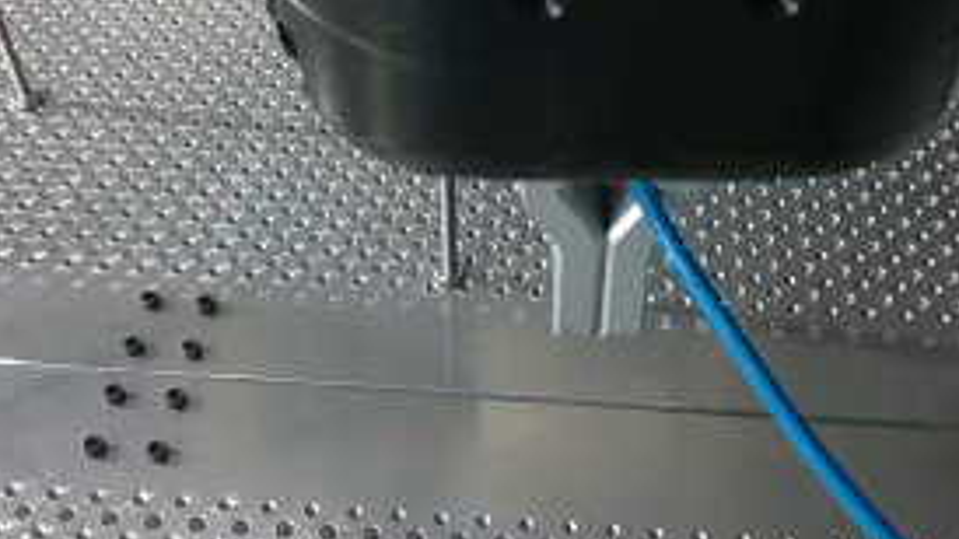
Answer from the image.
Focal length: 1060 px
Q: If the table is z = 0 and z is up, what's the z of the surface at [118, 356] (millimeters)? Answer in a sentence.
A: It's 0 mm up.
